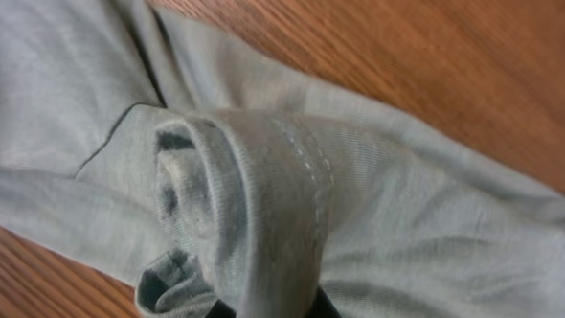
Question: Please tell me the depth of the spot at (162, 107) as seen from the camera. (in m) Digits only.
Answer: 0.149

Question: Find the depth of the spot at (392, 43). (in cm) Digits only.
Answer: 14.7

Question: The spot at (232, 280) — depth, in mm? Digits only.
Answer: 71

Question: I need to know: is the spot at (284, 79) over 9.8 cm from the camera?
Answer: Yes.

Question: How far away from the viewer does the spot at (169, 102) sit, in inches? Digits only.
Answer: 5.9

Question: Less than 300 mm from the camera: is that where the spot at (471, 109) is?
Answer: Yes.

